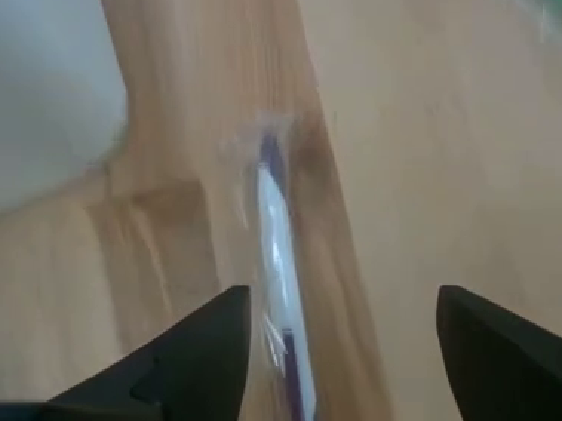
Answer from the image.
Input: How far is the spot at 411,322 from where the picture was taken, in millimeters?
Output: 135 millimeters
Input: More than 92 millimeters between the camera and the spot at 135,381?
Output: No
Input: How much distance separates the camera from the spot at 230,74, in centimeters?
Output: 16.6 centimeters
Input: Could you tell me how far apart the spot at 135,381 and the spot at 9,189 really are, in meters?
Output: 0.118 meters
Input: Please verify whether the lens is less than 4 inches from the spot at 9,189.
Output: No
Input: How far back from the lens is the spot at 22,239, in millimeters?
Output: 166 millimeters
